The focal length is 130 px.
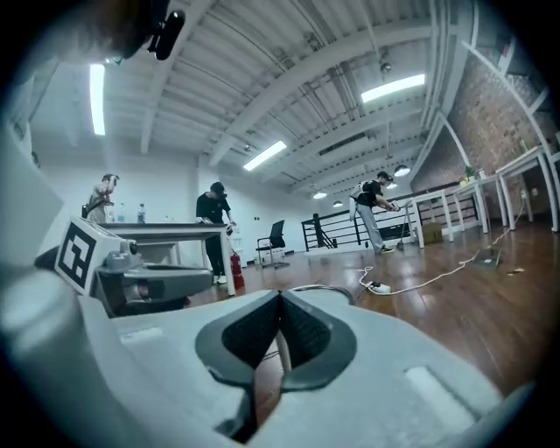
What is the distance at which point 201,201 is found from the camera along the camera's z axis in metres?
1.823

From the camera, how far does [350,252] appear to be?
110.92 inches

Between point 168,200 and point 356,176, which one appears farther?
point 356,176

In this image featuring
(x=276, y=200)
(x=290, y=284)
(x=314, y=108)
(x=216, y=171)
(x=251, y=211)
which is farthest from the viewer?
(x=276, y=200)

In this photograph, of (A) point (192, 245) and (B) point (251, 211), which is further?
(B) point (251, 211)

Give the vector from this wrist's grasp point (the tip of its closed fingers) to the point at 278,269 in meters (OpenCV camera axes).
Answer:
(-0.055, 0.759, 2.234)

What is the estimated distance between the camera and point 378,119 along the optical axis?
6.972 feet

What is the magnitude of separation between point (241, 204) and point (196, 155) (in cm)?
184.2

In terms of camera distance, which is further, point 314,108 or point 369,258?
point 314,108

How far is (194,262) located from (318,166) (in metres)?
4.971

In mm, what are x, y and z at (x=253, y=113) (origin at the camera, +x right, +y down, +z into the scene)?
(-502, -1961, 1868)

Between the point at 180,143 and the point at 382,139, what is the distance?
560.4cm

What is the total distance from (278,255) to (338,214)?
2.257 m

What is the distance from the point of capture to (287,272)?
2.029 meters

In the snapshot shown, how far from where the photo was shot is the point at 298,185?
565.8cm

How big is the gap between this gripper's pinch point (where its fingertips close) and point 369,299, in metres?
0.943

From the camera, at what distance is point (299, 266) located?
2.339m

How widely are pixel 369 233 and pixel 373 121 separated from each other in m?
2.628

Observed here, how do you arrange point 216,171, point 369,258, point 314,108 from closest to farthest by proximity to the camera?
point 369,258 < point 314,108 < point 216,171

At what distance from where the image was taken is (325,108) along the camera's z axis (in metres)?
2.180

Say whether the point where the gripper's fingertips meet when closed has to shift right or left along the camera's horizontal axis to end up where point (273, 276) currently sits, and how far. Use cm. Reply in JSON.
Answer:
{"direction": "left", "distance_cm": 11.9}

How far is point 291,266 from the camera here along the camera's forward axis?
251.1cm

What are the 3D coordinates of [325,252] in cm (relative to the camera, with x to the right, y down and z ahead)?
(114.8, 72.0, 339.5)

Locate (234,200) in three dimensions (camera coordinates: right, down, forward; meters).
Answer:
(-1.381, -0.712, 3.637)

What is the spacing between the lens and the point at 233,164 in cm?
373.2

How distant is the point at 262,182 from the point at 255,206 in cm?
100.3

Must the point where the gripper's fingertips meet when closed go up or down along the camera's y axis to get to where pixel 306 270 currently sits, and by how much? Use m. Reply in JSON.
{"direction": "down", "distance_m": 0.639}
